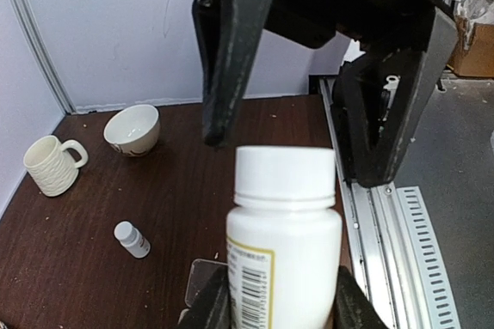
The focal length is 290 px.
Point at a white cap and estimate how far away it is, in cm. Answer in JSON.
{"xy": [287, 174], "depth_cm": 7.1}
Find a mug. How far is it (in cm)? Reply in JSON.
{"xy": [50, 163], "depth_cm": 42.3}
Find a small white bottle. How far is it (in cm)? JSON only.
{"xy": [126, 234], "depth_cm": 33.6}
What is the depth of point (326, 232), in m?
0.072
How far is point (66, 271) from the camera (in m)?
0.340
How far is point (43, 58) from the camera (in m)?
0.591
